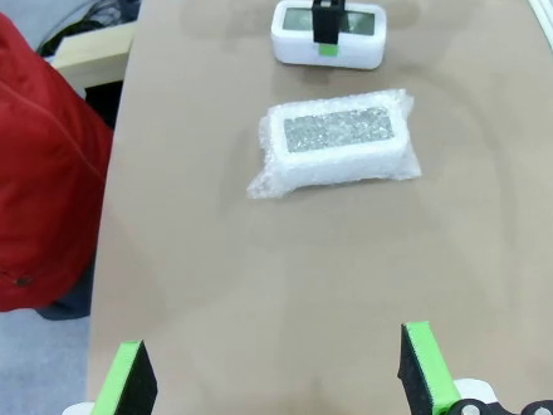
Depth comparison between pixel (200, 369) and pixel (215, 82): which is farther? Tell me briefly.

Between pixel (200, 369) and pixel (215, 82), the more distant from the lens is pixel (215, 82).

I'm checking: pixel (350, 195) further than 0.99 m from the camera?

no

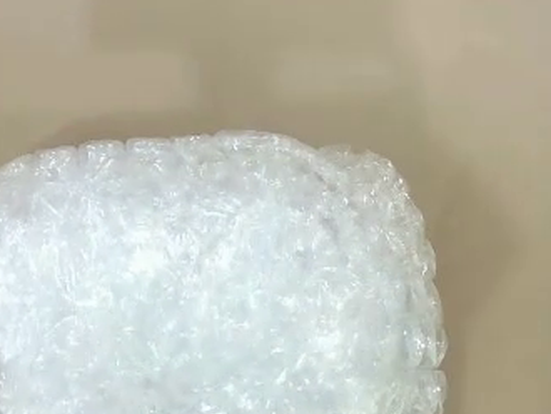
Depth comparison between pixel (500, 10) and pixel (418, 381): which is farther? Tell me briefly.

Between pixel (500, 10) and pixel (418, 381), the more distant from the lens is pixel (500, 10).

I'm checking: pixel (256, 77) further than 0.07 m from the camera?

yes

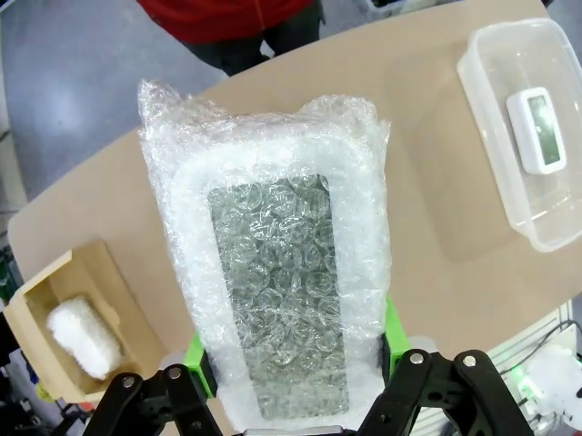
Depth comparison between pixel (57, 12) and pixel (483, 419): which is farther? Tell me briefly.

Between pixel (57, 12) and pixel (483, 419), the more distant from the lens is pixel (57, 12).

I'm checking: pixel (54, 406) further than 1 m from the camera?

yes

